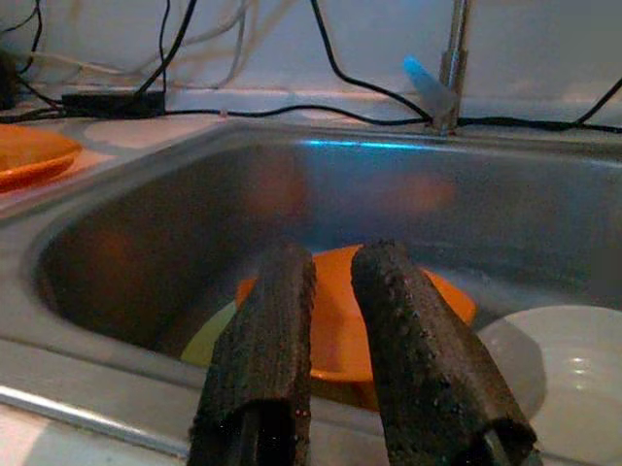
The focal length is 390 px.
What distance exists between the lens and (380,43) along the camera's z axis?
1.533 feet

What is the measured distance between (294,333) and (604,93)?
523 mm

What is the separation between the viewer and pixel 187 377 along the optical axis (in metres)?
0.127

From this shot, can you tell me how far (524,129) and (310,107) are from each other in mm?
263

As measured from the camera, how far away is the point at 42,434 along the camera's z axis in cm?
11.2

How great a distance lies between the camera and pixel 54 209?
10.09 inches

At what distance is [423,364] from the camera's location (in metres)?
0.064

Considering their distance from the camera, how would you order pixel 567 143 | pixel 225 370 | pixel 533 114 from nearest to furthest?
1. pixel 225 370
2. pixel 567 143
3. pixel 533 114

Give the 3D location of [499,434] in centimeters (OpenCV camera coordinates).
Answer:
(2.7, 3.0, 5.6)

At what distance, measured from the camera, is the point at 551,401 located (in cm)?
29.3

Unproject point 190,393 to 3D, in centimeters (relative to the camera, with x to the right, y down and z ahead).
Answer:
(-3.8, 5.1, 12.1)

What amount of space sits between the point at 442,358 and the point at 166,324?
12.88 inches

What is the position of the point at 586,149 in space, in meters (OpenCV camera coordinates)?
(0.274, -0.080, 0.386)

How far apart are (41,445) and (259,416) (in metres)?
0.092

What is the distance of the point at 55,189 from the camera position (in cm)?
28.6

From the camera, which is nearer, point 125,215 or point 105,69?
point 125,215

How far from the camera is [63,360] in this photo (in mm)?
134

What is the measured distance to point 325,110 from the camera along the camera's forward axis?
51.5 centimetres

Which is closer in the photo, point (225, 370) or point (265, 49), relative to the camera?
point (225, 370)

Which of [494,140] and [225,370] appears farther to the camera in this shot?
[494,140]

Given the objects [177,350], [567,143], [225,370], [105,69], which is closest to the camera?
[225,370]

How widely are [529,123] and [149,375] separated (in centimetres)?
48.1

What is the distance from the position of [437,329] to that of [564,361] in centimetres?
31.7
